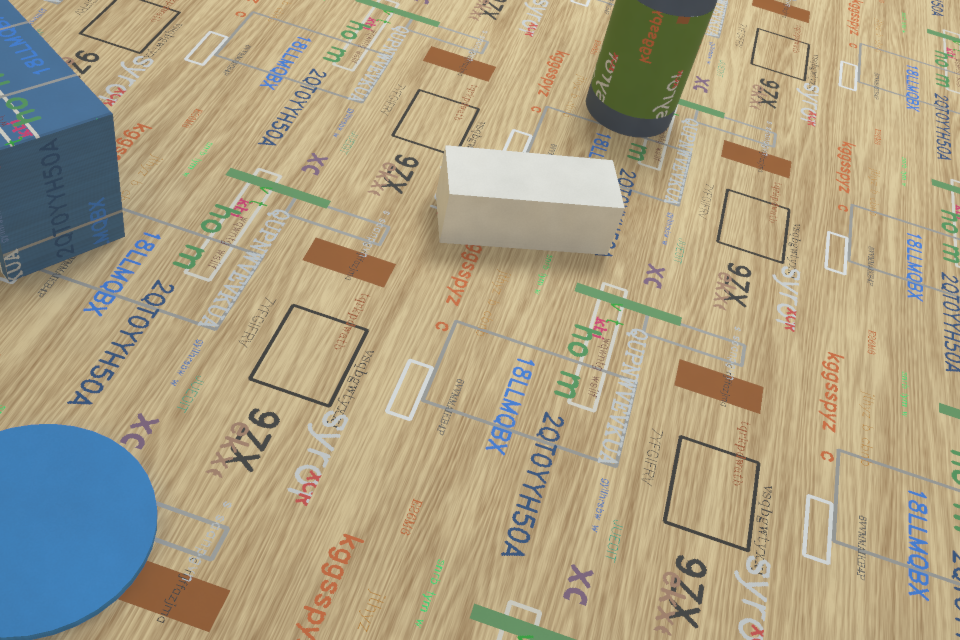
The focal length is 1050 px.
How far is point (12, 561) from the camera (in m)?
0.41
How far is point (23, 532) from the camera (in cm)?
41.9
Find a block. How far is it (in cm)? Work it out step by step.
Position in the image: (527, 200)
Edge pixels: (436, 193), (623, 209)
Apparent size = √((623 - 436)² + (209 - 193)²) = 188 px
Physical size ≈ 10.2 cm
Distance = focal length · physical size / apparent size = 1050 · 10.2 / 188 = 57.0 cm
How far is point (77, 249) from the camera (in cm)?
52.2
